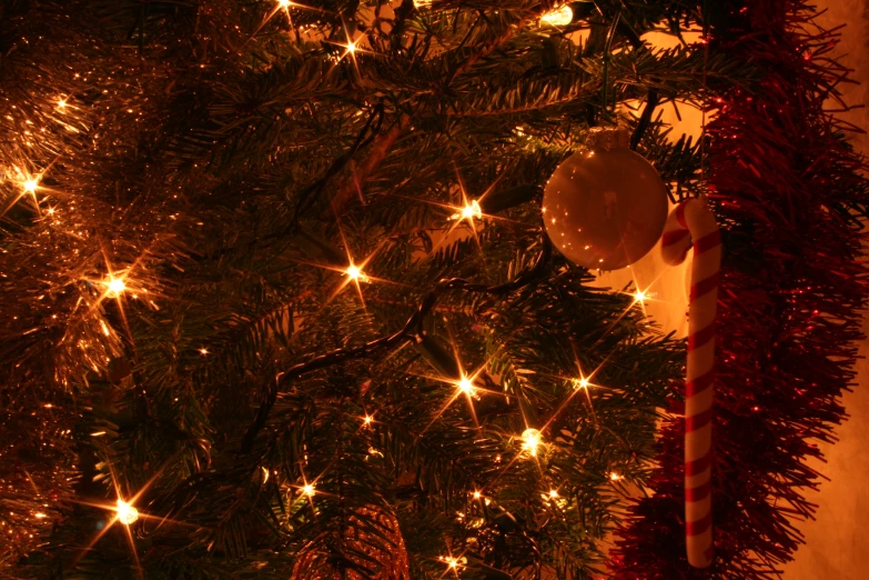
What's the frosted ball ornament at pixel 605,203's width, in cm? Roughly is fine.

6

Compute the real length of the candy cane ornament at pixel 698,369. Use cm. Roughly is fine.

17

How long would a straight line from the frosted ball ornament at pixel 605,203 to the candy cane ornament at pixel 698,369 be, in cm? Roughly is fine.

9

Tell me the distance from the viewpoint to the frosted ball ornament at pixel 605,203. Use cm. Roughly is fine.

37

